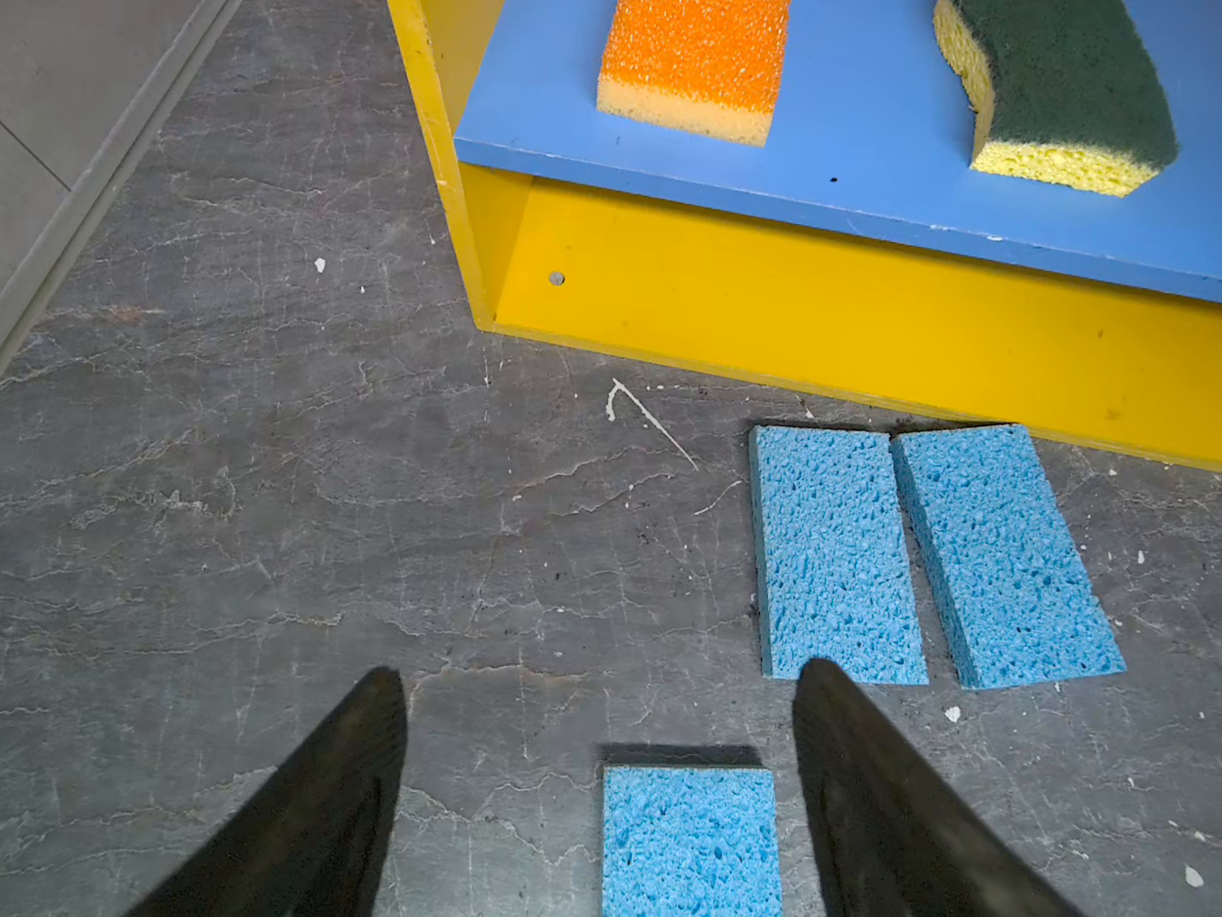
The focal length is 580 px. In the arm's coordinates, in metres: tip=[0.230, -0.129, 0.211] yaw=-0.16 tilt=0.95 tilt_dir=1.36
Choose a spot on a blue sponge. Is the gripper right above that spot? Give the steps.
Blue sponge: at (1022, 615)
Where the gripper would land: (567, 705)
Gap right in the picture ~ 0.224 m
Gap up in the picture ~ 0.035 m
Picture right, in the arm's axes = (cos(yaw), sin(yaw)) = (cos(-0.16), sin(-0.16)) = (0.987, -0.159)
Picture up, in the arm's axes = (-sin(yaw), cos(yaw)) = (0.159, 0.987)
Move = gap right * picture right + gap up * picture up = 0.224 * (0.987, -0.159) + 0.035 * (0.159, 0.987) = (0.227, -0.001) m
Target = tip + move = (0.230, -0.129) + (0.227, -0.001) = (0.457, -0.130) m
Distance to move = sqrt(0.227**2 + (-0.001)**2) = 0.227 m
Lined up (within 0.02 m)? 0.227 >= 0.02, so no
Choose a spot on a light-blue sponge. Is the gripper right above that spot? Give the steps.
Light-blue sponge: at (834, 565)
Where the gripper would land: (567, 705)
Gap right in the picture ~ 0.135 m
Gap up in the picture ~ 0.057 m
Picture right, in the arm's axes = (cos(yaw), sin(yaw)) = (cos(-0.16), sin(-0.16)) = (0.987, -0.159)
Picture up, in the arm's axes = (-sin(yaw), cos(yaw)) = (0.159, 0.987)
Move = gap right * picture right + gap up * picture up = 0.135 * (0.987, -0.159) + 0.057 * (0.159, 0.987) = (0.142, 0.035) m
Target = tip + move = (0.230, -0.129) + (0.142, 0.035) = (0.372, -0.094) m
Distance to move = sqrt(0.142**2 + 0.035**2) = 0.146 m
Lined up (within 0.02 m)? 0.146 >= 0.02, so no
